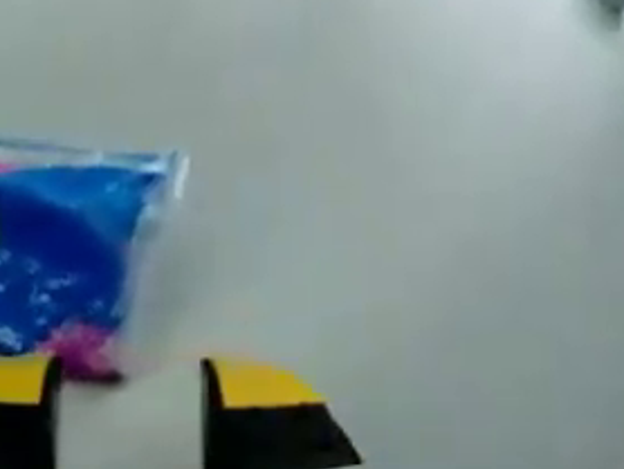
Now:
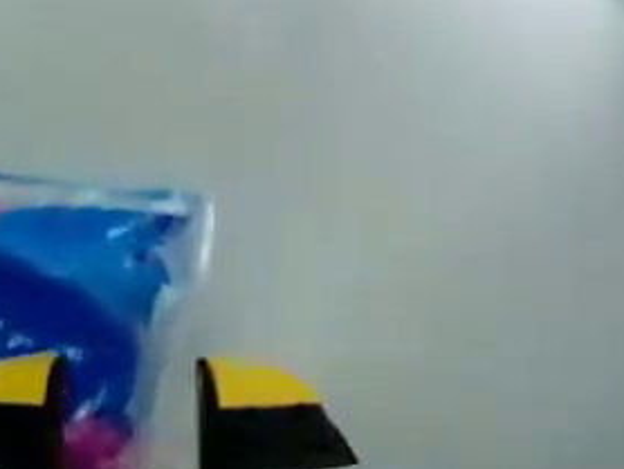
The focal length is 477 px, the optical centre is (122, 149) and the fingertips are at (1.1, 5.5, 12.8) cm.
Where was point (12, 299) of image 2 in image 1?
[25, 232]
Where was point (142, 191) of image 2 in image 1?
[138, 155]
